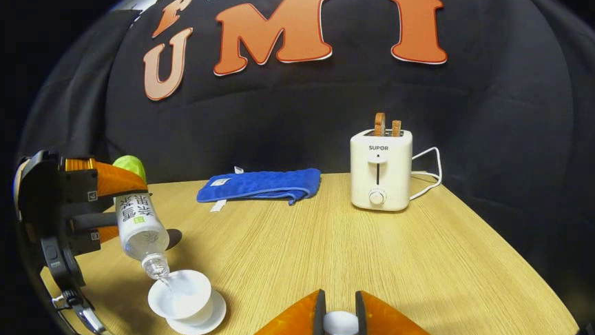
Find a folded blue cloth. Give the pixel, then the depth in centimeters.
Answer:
[259,186], 58.1 centimeters

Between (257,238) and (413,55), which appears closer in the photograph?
(257,238)

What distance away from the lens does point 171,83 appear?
2.214ft

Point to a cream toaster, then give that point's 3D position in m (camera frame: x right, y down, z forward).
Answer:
(379,169), at (0.154, 0.003, 0.397)

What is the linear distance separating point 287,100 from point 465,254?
2.009 feet

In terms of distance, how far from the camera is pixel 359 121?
607 mm

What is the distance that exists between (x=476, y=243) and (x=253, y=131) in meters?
0.678

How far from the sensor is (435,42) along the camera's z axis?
426 mm

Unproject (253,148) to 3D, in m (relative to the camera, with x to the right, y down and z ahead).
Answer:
(-0.149, -0.074, 0.725)

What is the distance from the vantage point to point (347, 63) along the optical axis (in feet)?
1.770

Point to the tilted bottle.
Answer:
(138, 227)

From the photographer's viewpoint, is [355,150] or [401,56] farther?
[401,56]

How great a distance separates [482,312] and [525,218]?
18.49 inches

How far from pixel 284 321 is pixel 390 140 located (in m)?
0.372

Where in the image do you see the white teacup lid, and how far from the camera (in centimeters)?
(340, 325), 9.5 centimeters

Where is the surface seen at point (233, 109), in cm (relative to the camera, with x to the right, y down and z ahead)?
(-21.5, -21.8, 67.9)

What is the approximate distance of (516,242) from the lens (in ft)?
1.167

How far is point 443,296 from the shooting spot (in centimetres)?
17.1

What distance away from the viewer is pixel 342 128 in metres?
0.628

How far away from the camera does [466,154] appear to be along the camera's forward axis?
509 mm

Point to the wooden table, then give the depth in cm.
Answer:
(431, 267), 22.7 cm

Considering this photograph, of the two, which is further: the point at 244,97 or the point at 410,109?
the point at 244,97
